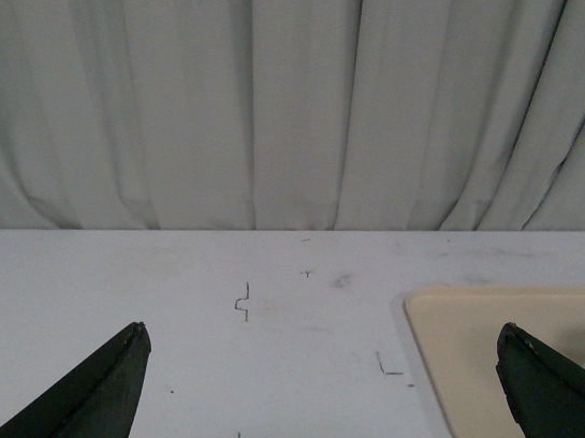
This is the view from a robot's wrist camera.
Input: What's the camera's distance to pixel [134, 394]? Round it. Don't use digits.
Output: nine centimetres
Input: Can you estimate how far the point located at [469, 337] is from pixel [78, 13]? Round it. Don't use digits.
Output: fifty-four centimetres
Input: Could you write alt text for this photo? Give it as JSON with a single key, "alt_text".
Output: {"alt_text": "A pale, marked tabletop with a flat tan board at the right, grey curtains behind, and two dark gripper fingers in the lower corners."}
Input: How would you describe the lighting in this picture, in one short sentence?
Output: The lighting is soft and fairly even, with a slightly dim, grey look.
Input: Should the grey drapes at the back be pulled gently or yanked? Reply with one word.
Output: Gently
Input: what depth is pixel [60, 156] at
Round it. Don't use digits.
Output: fifty-four centimetres
